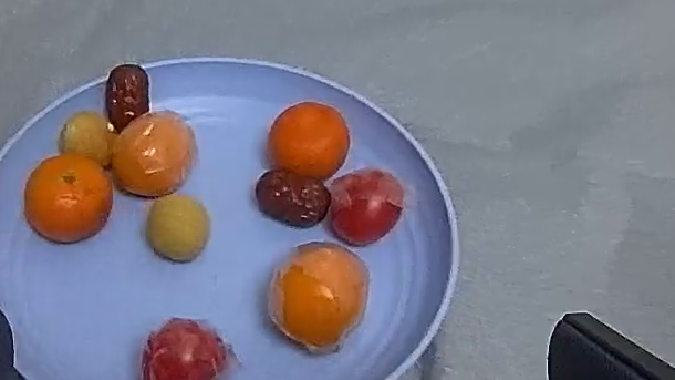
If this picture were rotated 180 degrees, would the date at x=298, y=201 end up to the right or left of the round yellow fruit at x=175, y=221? Left
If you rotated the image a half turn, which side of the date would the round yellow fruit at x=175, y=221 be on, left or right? Right
